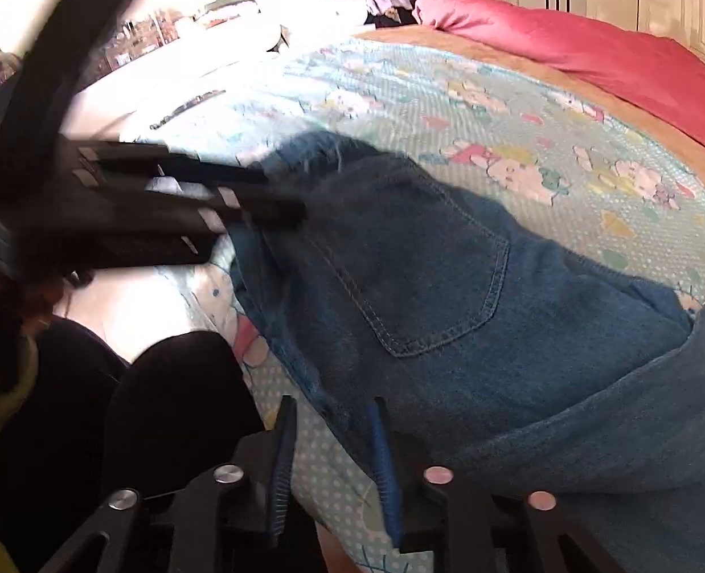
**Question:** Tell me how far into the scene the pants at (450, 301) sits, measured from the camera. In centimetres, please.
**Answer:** It's roughly 17.7cm from the lens.

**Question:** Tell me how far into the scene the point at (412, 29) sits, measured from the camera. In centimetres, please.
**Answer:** It's roughly 79.5cm from the lens.

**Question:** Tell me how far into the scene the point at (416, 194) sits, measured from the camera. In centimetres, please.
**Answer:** It's roughly 20.8cm from the lens.

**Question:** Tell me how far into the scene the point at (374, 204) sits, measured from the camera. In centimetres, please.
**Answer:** It's roughly 19.9cm from the lens.

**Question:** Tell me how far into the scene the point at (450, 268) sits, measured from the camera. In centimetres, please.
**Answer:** It's roughly 18.8cm from the lens.

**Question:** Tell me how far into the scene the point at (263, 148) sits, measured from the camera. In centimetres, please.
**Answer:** It's roughly 34.5cm from the lens.

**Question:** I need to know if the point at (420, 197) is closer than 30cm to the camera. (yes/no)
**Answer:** yes

